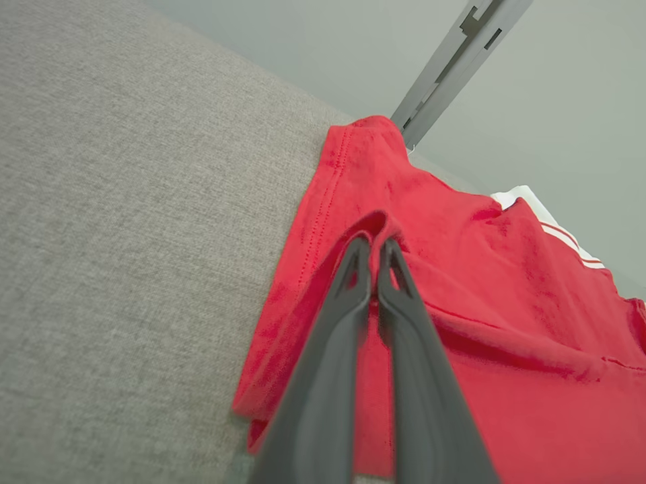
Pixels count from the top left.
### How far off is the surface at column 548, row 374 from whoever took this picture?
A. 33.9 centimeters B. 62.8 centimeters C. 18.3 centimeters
C

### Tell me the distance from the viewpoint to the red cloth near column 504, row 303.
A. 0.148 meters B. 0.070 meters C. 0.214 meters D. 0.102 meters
C

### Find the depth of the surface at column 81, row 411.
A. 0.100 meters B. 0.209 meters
A

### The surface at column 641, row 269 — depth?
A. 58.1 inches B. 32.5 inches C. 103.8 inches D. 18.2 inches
B

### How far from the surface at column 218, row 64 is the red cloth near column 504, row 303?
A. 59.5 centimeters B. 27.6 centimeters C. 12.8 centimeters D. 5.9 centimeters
B

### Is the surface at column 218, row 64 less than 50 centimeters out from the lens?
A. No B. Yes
B

